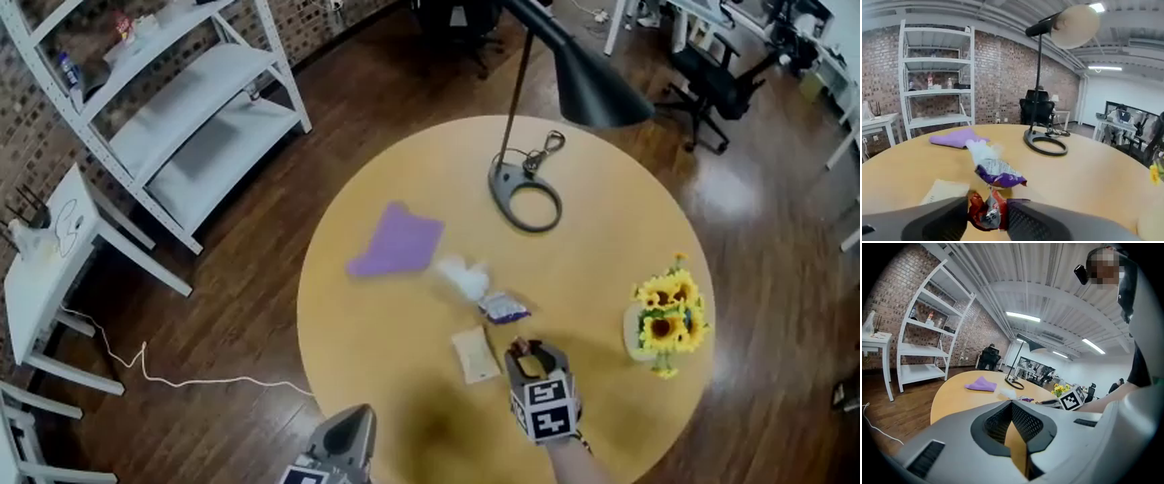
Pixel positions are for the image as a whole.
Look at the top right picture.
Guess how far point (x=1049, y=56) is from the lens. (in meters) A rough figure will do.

~3.92m.

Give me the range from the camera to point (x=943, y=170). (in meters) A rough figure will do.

~0.20m.

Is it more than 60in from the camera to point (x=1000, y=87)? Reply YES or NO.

YES.

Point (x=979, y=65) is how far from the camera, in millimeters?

~2367mm.

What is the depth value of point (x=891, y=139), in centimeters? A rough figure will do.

~86cm.

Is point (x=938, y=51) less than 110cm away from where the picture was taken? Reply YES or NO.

NO.

